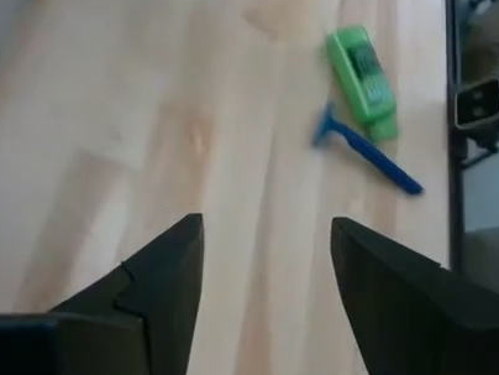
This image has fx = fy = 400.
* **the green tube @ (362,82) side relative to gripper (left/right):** right
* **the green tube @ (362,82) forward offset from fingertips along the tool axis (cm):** 23.3
